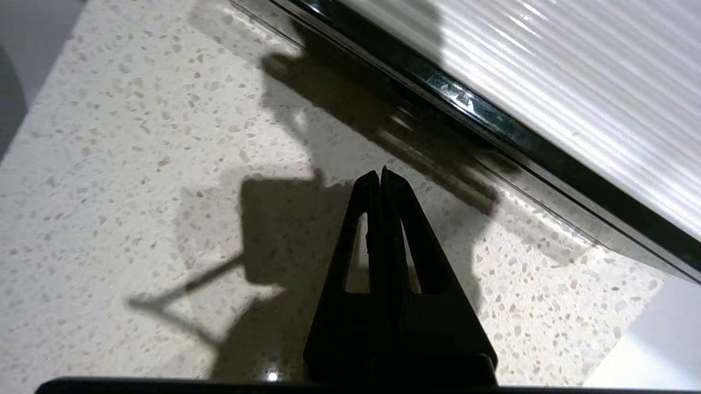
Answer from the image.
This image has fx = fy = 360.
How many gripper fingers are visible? There are two gripper fingers.
Would you say the surface at (628,59) is behind the surface at (80,330), depth-wise, from the camera's view? no
Q: distance between the ribbed white top panel at (575,93) and the surface at (444,88) in mm? Digits only. 40
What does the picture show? A black two-fingered gripper points toward a ribbed, silvery-white object with a dark glossy edge, over a pale speckled surface with shadows on it.
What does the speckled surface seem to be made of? Terrazzo or speckled stone
I'd like to know how much farther the surface at (79,365) is than the surface at (383,22) from where the camera is. Answer in mm. Digits only. 89
